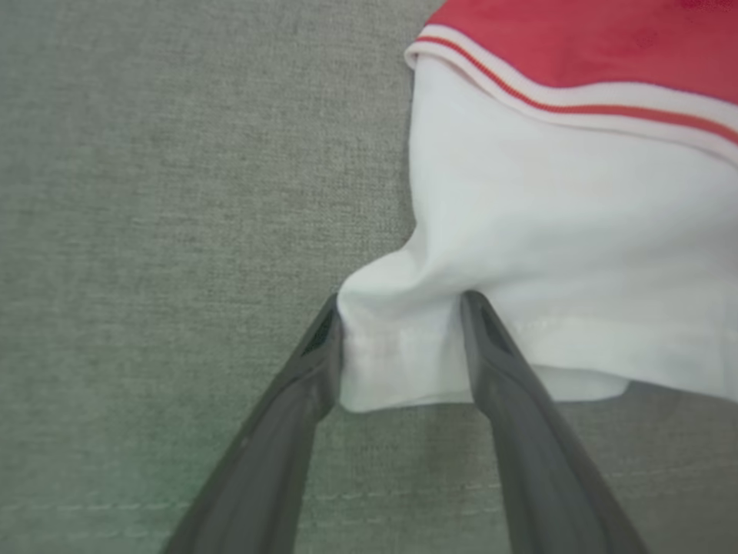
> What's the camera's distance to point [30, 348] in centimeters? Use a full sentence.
Point [30, 348] is at a depth of 9 cm.
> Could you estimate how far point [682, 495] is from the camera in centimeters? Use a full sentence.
The camera sees point [682, 495] at a depth of 10 cm.
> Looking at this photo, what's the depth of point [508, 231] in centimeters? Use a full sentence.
From the lens, point [508, 231] is about 9 cm away.
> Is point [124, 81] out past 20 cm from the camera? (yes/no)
no
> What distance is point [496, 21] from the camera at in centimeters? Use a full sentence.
The camera is separated from point [496, 21] by 12 cm.
